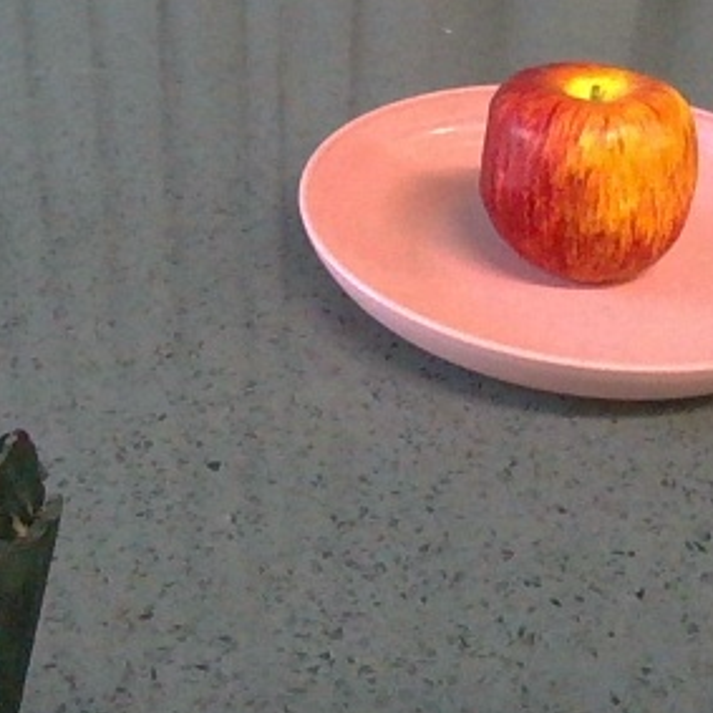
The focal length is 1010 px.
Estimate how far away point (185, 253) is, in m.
0.358
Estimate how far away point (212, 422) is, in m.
0.277
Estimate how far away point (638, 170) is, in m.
0.293
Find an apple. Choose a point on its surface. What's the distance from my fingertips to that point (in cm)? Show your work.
Where the fingertips would meet: pixel (445, 445), depth ≈ 10.2 cm
Apple: pixel (590, 154), depth ≈ 29.1 cm
Forward = object depth - fingertip depth = 29.1 - 10.2 = 18.9 cm
Right of the fingertips ≈ 5.9 cm
Down from the fingertips ≈ -4.4 cm
Distance = sqrt(forward^2 + right^2 + down^2) = sqrt(18.9^2 + 5.9^2 + (-4.4)^2) = 20.3 cm
